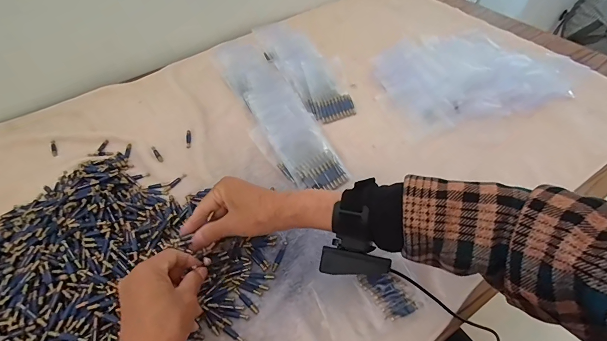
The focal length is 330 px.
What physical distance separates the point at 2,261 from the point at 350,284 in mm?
419

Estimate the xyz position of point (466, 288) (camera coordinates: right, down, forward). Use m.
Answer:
(0.178, 0.129, 0.365)

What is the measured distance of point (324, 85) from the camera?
595mm

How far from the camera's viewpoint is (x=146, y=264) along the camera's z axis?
0.993 ft

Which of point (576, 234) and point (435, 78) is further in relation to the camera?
point (435, 78)

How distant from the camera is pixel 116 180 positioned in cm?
48.8

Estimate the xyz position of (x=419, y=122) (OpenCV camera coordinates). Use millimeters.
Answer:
(189, -78, 542)

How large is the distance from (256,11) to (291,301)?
22.69 inches

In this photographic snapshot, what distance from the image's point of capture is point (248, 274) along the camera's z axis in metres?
0.400

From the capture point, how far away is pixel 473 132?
1.706ft

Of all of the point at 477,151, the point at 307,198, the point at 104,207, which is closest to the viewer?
the point at 307,198

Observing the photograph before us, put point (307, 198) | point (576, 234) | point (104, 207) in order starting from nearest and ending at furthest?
1. point (576, 234)
2. point (307, 198)
3. point (104, 207)

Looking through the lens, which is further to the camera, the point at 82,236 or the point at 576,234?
the point at 82,236

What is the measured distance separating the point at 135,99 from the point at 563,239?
662mm

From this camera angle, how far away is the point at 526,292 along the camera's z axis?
26.9 centimetres

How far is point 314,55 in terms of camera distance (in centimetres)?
61.3

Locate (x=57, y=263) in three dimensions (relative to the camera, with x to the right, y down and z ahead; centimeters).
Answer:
(-29.3, 11.1, 39.8)

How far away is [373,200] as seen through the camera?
31.9 centimetres

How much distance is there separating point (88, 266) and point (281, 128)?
0.308 meters

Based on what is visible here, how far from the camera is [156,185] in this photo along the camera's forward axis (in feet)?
1.631

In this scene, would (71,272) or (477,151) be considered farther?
(477,151)

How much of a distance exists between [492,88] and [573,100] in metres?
0.133

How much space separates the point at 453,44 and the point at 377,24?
0.181 m
